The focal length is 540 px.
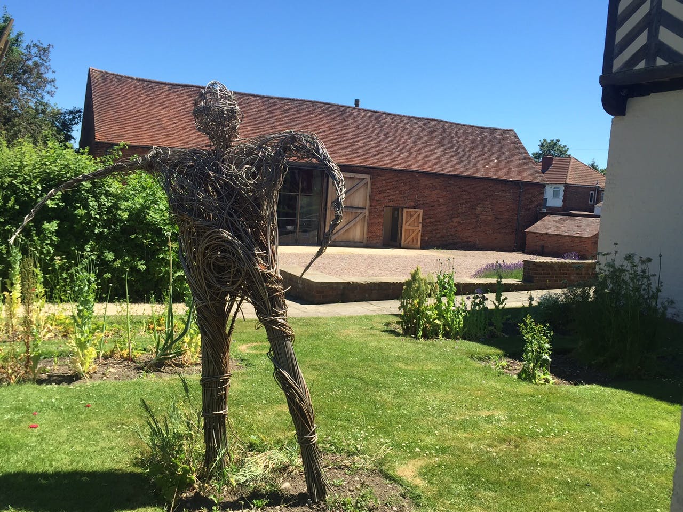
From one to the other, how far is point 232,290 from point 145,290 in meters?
6.83

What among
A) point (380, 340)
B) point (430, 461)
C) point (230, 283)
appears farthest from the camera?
point (380, 340)

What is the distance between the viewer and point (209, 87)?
307 centimetres

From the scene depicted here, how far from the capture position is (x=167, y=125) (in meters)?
20.2

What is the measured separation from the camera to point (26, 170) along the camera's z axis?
848cm

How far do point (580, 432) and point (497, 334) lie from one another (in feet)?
11.4

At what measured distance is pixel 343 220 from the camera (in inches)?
885

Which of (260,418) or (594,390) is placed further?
(594,390)

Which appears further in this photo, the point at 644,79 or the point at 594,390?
the point at 644,79

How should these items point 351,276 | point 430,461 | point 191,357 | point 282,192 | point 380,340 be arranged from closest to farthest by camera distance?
point 430,461
point 191,357
point 380,340
point 351,276
point 282,192

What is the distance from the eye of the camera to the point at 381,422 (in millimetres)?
4398

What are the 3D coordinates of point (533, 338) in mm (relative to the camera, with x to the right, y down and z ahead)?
(2135, 921, 5996)

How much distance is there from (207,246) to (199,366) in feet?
10.7

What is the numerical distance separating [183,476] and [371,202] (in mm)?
20152

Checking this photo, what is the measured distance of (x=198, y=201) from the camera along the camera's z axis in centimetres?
293

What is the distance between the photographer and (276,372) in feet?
9.91

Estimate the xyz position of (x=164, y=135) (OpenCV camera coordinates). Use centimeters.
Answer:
(-642, -436, 1959)

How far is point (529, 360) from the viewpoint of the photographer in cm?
586

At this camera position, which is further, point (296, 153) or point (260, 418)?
point (260, 418)

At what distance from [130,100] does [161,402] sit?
18526 millimetres

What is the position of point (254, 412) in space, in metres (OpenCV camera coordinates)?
(-0.73, 1.31, 4.53)

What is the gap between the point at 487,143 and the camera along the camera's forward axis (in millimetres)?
27250

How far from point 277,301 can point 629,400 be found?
13.1 ft
